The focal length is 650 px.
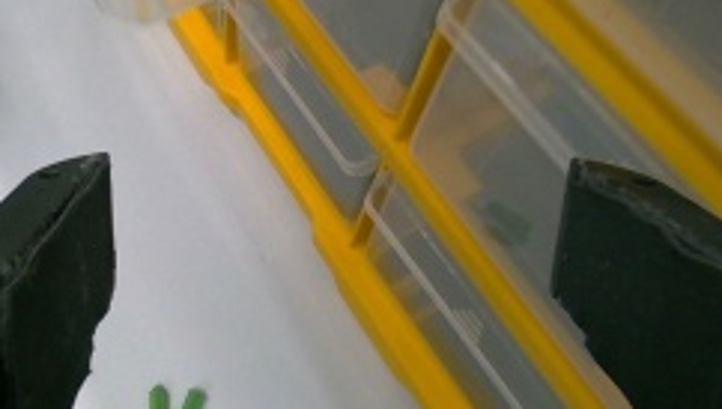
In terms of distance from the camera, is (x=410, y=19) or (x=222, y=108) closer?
(x=410, y=19)

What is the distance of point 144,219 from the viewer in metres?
0.32

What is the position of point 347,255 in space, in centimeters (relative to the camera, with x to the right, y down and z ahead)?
(-0.7, 2.3, 30.8)

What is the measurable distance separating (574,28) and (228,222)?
0.23 metres

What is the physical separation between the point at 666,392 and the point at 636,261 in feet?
0.05

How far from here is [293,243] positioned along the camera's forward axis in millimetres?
332

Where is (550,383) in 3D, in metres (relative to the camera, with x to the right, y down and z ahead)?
(0.055, 0.053, 0.207)

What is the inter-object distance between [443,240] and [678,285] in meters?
0.14

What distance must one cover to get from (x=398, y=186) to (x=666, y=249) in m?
0.15

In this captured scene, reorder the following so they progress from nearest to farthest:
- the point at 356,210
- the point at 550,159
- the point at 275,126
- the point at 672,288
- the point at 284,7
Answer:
the point at 672,288, the point at 550,159, the point at 284,7, the point at 356,210, the point at 275,126

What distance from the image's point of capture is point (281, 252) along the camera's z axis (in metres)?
0.33

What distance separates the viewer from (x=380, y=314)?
11.81 inches

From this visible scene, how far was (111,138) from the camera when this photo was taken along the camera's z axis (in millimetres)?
340

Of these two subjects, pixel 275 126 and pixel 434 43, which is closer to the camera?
pixel 434 43

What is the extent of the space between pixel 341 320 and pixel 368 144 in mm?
115

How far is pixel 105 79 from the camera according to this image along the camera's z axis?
356 mm

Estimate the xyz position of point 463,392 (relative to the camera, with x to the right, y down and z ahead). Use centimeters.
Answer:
(4.2, 7.8, 28.8)

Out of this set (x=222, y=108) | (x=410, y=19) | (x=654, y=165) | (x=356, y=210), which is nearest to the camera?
(x=654, y=165)

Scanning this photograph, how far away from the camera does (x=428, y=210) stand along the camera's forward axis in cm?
22.1

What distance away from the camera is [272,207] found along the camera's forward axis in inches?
13.32

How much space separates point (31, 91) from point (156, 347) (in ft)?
0.55

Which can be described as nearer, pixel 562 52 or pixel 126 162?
pixel 562 52

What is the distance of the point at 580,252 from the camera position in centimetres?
9.9
